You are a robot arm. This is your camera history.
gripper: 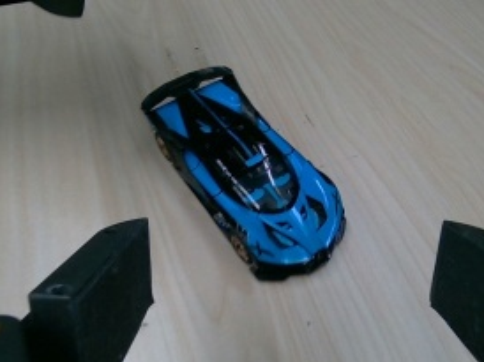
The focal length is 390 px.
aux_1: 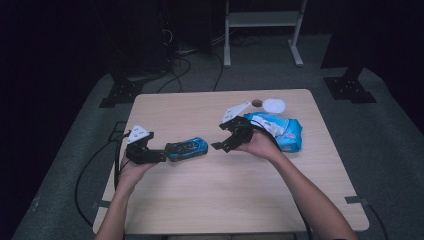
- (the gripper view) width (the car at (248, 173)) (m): 0.064
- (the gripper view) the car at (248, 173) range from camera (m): 0.225
